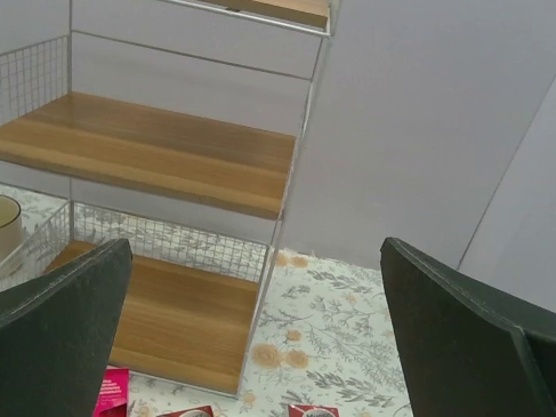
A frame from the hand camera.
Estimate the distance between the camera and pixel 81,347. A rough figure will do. 108mm
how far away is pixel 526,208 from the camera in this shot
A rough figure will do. 602mm
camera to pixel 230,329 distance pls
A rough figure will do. 581mm
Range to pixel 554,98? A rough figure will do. 597mm
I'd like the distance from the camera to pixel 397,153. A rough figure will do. 691mm
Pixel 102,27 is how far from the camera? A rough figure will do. 647mm
